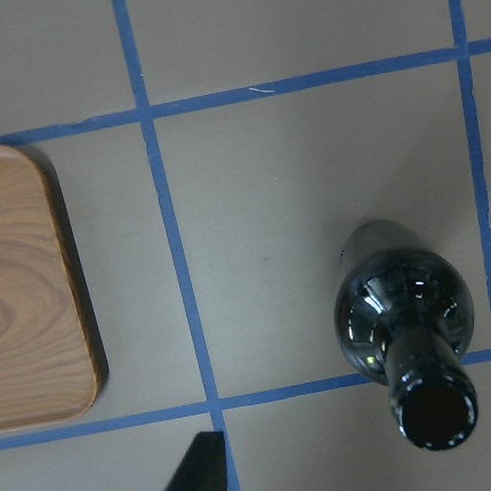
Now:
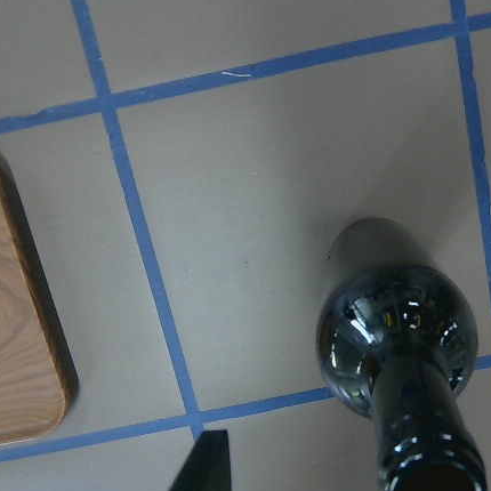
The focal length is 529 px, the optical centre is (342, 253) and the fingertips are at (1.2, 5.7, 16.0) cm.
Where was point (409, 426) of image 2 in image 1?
[413, 363]
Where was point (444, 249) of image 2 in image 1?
[446, 250]
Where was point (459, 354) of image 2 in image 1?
[457, 329]
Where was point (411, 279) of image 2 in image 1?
[417, 262]
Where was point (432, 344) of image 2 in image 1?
[435, 313]
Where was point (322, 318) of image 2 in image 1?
[339, 298]
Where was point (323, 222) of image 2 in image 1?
[337, 223]
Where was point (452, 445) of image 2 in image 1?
[450, 373]
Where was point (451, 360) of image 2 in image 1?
[451, 332]
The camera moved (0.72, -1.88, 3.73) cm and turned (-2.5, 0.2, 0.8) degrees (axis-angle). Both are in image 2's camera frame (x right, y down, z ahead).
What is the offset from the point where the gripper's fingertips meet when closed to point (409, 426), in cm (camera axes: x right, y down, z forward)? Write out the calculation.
Match in image 1: (413, 363)
Lens distortion: small
Corrected for the turn = (413, 363) rotated by (2.5, -0.2, -0.8) degrees = (412, 338)
Parallax in y = 338 - 426 = -88 px
Pixels from centre = 338 - 253 = 85 px
Depth = (focal length × move down - pixels from centre × move ahead) / parallax = (529 × (-1.88) - 85 × 3.73) / (-88) = (-994.52 - 317.05) / (-88) = -1311.57 / (-88) = 14.9 cm
Right of the camera = (x - centre x) × depth / focal length = (409 - 342) × 14.9 / 529 = 1.9 cm
Down from the camera = (y - centre y) × depth / focal length = (426 - 253) × 14.9 / 529 = 4.9 cm
Offset = (right, down, depth) - fingertips = (1.9, 4.9, 14.9) - (1.2, 5.7, 16.0) = (0.7, -0.8, -1.1) cm
Between the fingers? yes
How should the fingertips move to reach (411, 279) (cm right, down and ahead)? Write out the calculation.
Match in image 1: (417, 262)
Lens distortion: small
Corrected for the turn = (417, 262) rotated by (2.5, -0.2, -0.8) degrees = (415, 238)
Parallax in y = 238 - 279 = -41 px
Pixels from centre = 238 - 253 = -15 px
Depth = (focal length × move down - pixels from centre × move ahead) / parallax = (529 × (-1.88) - (-15) × 3.73) / (-41) = (-994.52 - (-55.95)) / (-41) = -938.57 / (-41) = 22.9 cm
Right of the camera = (x - centre x) × depth / focal length = (411 - 342) × 22.9 / 529 = 3.0 cm
Down from the camera = (y - centre y) × depth / focal length = (279 - 253) × 22.9 / 529 = 1.1 cm
Offset = (right, down, depth) - fingertips = (3.0, 1.1, 22.9) - (1.2, 5.7, 16.0) = (1.8, -4.6, 6.9) cm
Between the fingers? no
